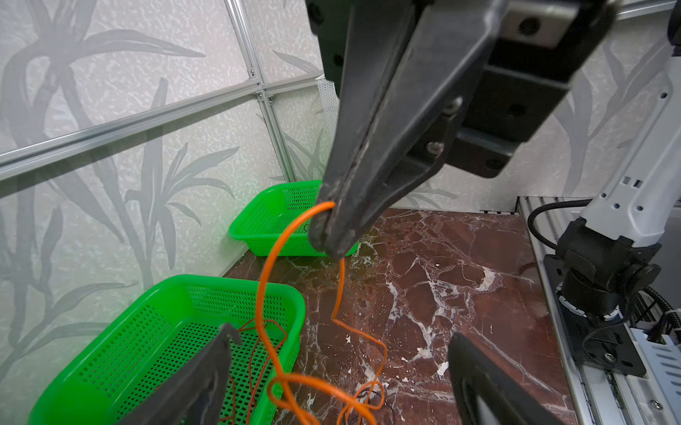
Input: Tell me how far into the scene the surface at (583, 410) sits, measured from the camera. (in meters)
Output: The depth is 0.30 m.
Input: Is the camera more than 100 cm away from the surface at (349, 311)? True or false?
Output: false
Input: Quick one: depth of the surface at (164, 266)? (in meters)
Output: Approximately 0.55 m.
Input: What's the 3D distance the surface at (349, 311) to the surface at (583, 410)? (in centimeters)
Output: Around 34 cm, point to point.
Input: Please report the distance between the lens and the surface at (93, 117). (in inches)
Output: Approximately 17 in.
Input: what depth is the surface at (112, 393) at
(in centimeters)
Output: The depth is 42 cm.
